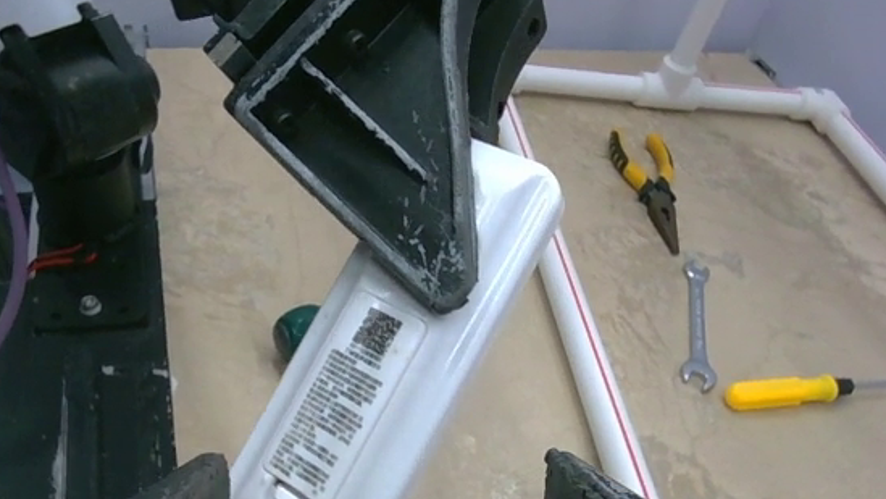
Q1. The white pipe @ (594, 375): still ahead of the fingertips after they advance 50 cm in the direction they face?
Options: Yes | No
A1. No

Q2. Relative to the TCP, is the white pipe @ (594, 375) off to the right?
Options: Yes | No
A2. Yes

